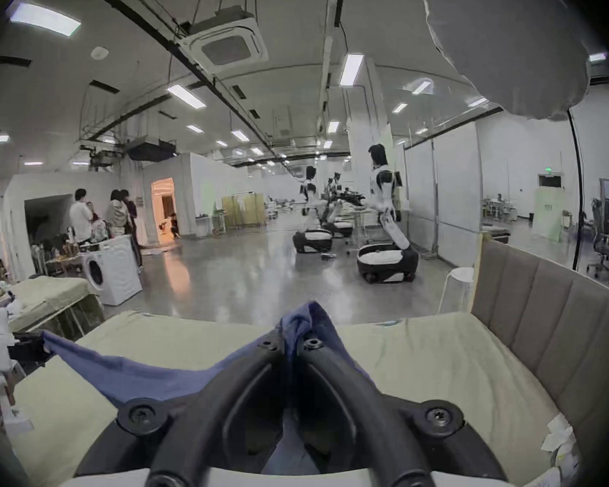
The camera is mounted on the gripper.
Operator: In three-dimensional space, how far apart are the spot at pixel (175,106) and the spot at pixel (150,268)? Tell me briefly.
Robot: Roughly 620 cm.
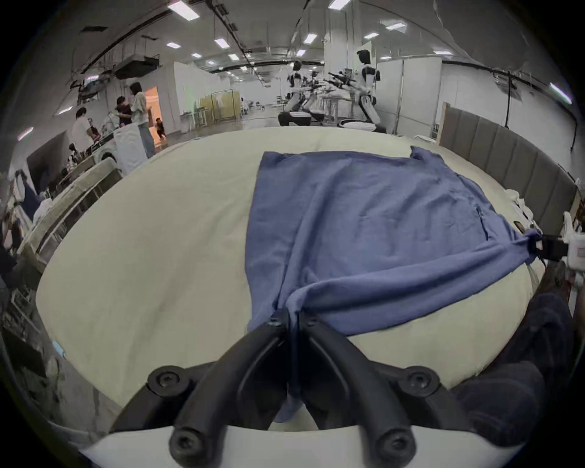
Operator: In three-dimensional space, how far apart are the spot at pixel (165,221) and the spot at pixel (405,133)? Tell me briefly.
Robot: Roughly 369 cm.
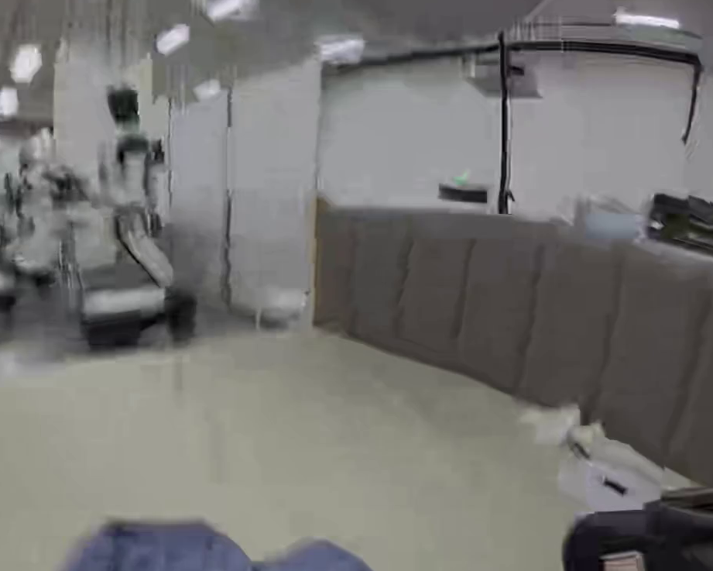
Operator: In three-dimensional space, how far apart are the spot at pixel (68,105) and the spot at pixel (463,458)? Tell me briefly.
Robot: Roughly 620 cm.
